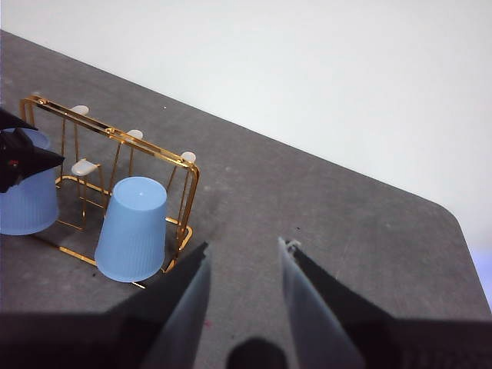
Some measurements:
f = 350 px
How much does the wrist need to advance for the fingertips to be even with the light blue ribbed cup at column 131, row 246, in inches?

8.4 inches

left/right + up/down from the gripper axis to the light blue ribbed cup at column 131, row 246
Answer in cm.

13.1 centimetres left, 12.8 centimetres down

